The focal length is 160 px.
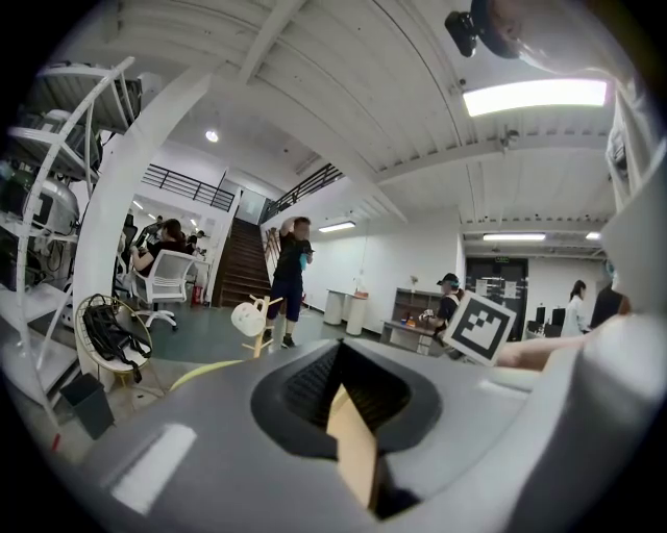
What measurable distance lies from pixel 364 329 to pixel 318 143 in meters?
3.266

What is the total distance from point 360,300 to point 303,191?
3.346 m

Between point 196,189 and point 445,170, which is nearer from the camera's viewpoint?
point 445,170

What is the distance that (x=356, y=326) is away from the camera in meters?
2.822

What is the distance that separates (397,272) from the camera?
2.882 metres

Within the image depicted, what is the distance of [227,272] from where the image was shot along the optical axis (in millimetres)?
3086

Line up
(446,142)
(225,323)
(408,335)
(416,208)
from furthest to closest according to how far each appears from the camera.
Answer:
(416,208), (408,335), (225,323), (446,142)

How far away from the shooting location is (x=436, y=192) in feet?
7.157

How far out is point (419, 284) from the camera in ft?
8.307

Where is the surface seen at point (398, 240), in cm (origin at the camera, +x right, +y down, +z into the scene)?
(128.0, -48.2, 302.1)

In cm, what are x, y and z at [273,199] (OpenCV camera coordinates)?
(-249.4, -266.1, 585.4)

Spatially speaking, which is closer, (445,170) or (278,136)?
(445,170)

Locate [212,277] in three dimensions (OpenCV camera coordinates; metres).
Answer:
(-2.147, 0.221, 2.328)

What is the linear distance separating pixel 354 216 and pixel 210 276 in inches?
131.01

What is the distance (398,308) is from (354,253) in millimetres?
1656

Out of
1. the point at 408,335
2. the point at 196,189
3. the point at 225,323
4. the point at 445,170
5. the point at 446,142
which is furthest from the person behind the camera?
the point at 196,189

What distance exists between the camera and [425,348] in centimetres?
190.9

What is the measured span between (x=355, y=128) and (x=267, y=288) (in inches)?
139.13

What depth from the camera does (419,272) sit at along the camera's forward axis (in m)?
2.591

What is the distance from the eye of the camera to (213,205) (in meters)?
4.623

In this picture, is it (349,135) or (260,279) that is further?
(260,279)

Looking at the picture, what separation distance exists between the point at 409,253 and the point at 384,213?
1.105 meters

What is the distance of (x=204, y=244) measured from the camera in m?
4.316
